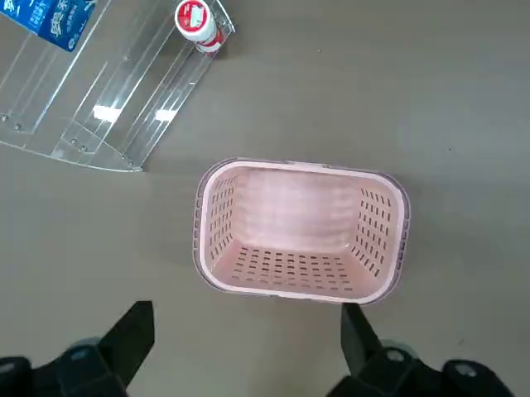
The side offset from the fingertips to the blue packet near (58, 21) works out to 22.9 centimeters left.
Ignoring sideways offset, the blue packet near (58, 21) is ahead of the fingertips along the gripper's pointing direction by 22.7 centimeters.
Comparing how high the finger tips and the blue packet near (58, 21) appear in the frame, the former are lower.
